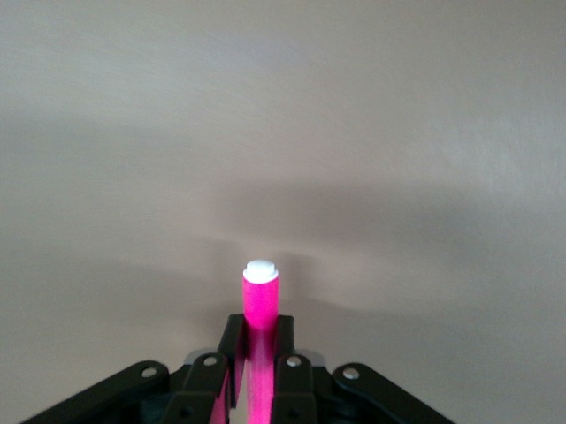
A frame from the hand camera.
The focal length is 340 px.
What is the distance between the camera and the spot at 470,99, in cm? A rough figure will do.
Close to 17 cm.
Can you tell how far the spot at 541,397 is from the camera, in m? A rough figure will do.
Close to 0.20 m.
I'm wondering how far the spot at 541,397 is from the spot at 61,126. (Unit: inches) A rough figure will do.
Looks like 12 in.
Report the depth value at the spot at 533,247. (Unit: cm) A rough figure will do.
It's roughly 18 cm from the lens.
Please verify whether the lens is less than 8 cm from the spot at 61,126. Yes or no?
No
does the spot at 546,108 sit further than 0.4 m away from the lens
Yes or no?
No
